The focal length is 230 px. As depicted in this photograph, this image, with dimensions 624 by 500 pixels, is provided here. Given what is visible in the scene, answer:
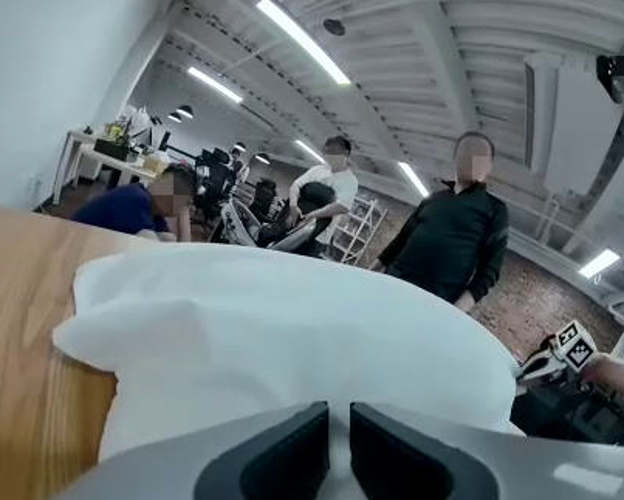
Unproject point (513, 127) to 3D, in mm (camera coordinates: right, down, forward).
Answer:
(2198, -1496, 2014)

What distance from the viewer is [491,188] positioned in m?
3.492

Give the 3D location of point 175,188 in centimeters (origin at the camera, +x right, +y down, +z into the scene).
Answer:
(-62.9, -30.1, 102.6)

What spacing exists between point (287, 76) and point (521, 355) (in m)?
6.628

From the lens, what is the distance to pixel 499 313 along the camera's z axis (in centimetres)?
344.3

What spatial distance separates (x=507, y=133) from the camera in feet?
7.137

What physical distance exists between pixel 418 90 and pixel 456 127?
712mm

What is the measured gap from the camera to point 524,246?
131.78 inches

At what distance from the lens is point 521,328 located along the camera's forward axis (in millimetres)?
3118

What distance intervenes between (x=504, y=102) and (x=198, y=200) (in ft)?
12.810

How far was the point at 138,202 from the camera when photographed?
87.1 cm

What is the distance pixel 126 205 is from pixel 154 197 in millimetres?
153

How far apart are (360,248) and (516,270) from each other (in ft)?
11.443

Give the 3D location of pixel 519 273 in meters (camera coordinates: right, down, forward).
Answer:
(3.854, 0.289, 3.409)

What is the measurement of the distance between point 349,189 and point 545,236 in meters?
3.680

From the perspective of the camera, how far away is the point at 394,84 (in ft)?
8.960

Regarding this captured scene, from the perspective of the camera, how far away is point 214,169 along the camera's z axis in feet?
11.183

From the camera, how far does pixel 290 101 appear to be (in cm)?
437.3
